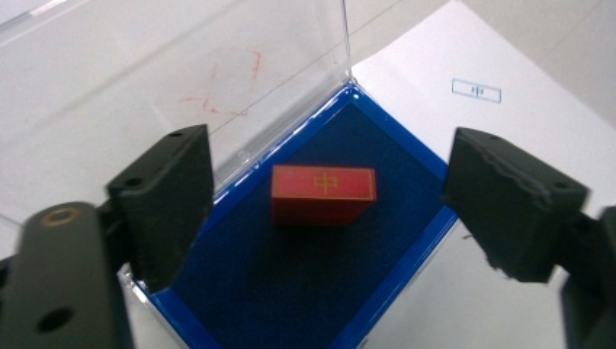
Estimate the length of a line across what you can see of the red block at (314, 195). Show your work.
Real span ~ 3.2 cm
Edges: (272, 195), (375, 195)
Apparent span = 375 - 272 = 103 px
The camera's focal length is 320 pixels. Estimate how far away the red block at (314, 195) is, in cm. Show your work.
Depth = focal length * real span / apparent span = 320 * 3.2 / 103 = 9.9 cm
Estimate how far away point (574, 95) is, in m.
0.19
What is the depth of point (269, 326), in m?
0.12
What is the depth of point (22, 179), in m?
0.14
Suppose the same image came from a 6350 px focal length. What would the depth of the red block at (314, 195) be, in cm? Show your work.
Depth = focal length * real span / apparent span = 6350 * 3.2 / 103 = 197.3 cm
